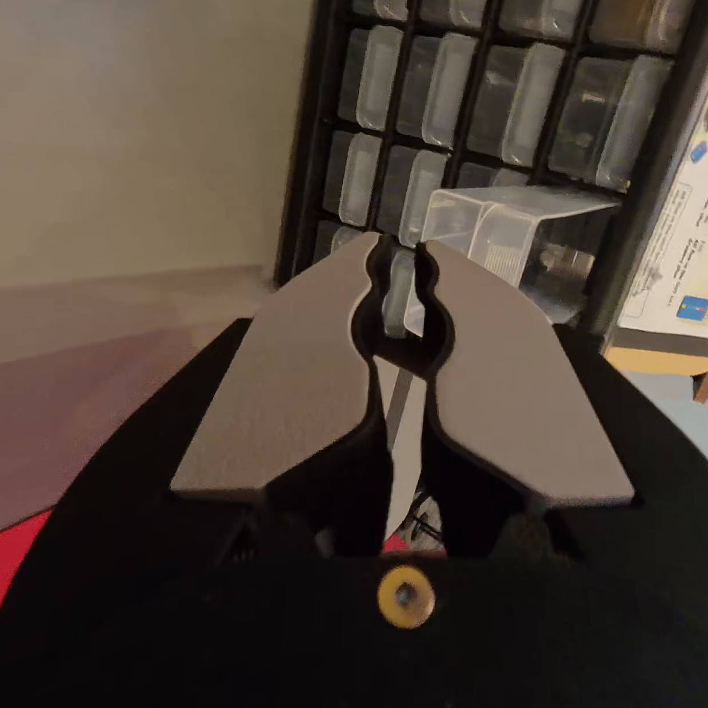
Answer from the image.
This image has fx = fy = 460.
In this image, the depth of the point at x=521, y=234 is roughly fifteen centimetres.
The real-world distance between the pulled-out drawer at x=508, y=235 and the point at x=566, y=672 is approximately thirteen centimetres.
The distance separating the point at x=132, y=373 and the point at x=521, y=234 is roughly twenty-three centimetres.
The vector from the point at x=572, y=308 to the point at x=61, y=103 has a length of twenty-four centimetres.
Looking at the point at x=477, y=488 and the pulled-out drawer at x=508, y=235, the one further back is the pulled-out drawer at x=508, y=235.
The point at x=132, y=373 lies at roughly twenty-eight centimetres from the camera.
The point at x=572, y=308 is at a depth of twenty-two centimetres.
